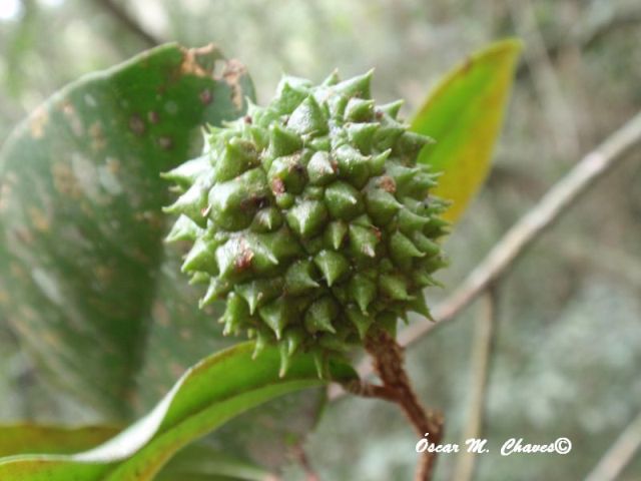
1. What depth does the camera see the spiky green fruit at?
13.3 cm.
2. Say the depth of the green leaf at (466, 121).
19.6 cm.
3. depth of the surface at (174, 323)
17.1 cm.
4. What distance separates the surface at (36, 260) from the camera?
17.9 cm.
